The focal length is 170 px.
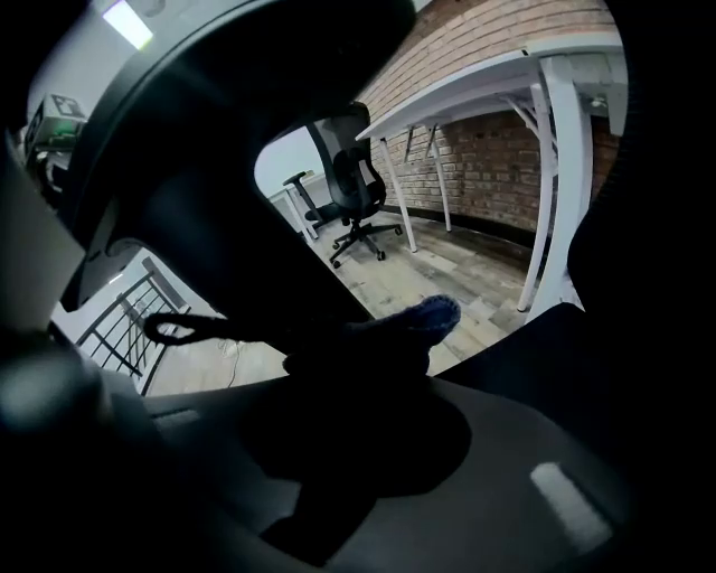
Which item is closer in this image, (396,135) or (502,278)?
(502,278)

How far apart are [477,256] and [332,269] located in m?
1.010

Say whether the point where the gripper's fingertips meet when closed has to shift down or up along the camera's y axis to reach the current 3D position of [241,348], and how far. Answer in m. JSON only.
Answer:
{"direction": "down", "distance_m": 0.371}

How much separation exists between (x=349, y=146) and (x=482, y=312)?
1.093 metres

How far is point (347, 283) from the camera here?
1.100 metres

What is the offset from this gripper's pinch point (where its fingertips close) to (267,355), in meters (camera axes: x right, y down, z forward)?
(-0.517, 0.335, 0.730)

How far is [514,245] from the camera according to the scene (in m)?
0.773

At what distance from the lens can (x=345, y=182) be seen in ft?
2.995

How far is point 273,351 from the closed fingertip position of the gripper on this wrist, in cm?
93.5

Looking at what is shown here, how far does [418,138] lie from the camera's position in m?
0.966

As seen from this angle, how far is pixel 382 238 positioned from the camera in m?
1.438

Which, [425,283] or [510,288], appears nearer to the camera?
[510,288]

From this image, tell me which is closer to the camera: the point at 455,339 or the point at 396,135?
the point at 455,339

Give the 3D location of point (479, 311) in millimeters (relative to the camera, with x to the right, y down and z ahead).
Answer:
(472, 104, 599)

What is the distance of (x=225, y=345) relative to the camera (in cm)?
106.3

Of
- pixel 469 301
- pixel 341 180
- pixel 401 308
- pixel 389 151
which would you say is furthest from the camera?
pixel 389 151

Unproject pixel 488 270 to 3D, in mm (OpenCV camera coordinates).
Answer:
(631, -78, 731)

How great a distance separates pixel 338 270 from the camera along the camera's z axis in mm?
1288

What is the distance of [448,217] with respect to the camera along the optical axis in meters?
1.071

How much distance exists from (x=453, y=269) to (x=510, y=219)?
47.4cm

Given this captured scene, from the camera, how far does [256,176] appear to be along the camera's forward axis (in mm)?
1944

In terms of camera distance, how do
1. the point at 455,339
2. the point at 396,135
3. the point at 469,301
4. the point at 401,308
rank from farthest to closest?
the point at 396,135
the point at 401,308
the point at 469,301
the point at 455,339

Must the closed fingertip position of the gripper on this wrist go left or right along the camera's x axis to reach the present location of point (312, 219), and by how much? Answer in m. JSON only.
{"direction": "left", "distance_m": 0.365}

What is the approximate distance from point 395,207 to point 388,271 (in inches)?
45.09

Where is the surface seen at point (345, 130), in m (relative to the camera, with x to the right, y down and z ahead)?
(-0.094, -0.873, 0.750)

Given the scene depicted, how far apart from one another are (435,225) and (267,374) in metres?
1.531

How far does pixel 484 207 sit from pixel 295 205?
195.2cm
